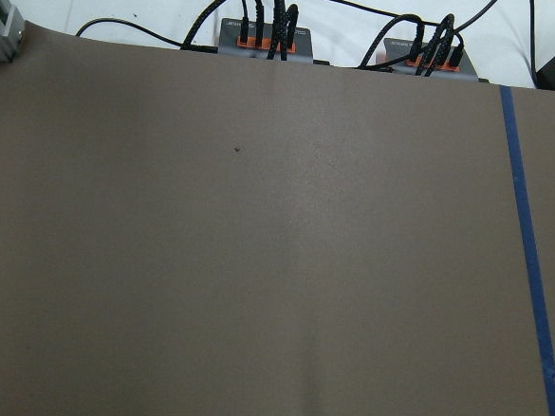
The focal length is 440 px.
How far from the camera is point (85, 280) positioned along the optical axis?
0.27 metres

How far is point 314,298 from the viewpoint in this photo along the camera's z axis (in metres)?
0.28

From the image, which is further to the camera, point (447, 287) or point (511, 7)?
point (511, 7)

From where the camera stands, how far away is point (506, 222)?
0.32 metres

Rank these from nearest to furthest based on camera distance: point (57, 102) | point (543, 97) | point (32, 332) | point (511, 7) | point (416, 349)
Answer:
point (32, 332), point (416, 349), point (57, 102), point (543, 97), point (511, 7)

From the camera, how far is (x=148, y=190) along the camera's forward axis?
29.3 cm

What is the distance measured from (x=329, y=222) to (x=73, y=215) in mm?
168

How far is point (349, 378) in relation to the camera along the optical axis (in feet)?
0.89

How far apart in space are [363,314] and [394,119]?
15.1 cm

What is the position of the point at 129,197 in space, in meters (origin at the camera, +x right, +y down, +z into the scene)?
(-0.098, -0.007, 0.290)

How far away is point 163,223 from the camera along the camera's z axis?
0.942ft

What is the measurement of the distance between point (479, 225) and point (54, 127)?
30.7 centimetres

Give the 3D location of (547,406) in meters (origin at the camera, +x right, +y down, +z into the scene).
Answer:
(0.174, 0.128, 0.283)

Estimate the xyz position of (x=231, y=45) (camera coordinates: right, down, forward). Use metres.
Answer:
(-0.045, -0.161, 0.433)

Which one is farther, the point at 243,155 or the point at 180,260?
the point at 243,155

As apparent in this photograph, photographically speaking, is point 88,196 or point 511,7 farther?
point 511,7

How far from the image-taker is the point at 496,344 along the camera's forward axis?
0.29m

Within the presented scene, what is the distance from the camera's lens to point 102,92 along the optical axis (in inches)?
12.26

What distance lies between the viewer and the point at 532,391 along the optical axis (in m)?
0.28

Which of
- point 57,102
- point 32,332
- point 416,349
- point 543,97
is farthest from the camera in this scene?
point 543,97

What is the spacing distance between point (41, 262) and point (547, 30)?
610mm

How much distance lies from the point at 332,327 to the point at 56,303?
0.17 meters

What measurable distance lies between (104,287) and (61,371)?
51 millimetres
